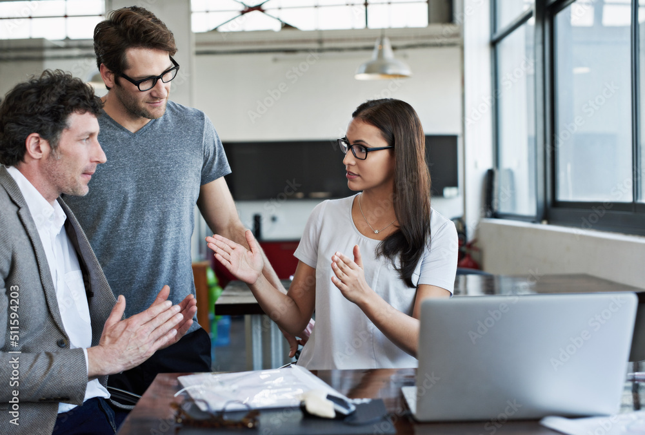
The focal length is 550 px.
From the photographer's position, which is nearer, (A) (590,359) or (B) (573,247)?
(A) (590,359)

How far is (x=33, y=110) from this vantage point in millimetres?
1393

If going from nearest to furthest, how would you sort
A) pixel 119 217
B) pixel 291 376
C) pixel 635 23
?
pixel 291 376 < pixel 119 217 < pixel 635 23

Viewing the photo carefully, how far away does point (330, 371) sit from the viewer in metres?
1.29

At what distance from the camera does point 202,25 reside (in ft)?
25.1

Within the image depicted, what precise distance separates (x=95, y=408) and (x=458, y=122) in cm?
655

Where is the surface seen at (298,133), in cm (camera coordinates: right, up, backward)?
(-32, 113, -732)

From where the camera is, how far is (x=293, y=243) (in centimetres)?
702

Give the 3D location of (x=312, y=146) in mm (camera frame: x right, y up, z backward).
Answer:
(-131, 933, -7180)

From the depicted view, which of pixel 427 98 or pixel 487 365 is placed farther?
pixel 427 98

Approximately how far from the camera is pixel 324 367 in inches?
64.9

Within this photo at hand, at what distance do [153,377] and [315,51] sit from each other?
244 inches

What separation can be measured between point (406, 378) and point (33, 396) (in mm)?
837

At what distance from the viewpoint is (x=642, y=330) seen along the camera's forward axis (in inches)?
88.4

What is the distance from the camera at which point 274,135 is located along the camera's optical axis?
7.34 metres

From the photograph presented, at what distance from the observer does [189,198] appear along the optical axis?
193 cm

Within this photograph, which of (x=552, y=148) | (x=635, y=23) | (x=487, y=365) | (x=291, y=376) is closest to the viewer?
(x=487, y=365)

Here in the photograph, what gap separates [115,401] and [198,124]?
976 millimetres

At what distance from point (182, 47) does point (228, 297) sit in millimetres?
3966

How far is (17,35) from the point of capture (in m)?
7.75

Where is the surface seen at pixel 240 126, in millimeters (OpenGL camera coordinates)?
(-1106, 1223, -7340)

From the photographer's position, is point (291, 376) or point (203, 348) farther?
point (203, 348)

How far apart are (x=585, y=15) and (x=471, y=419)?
3835 millimetres
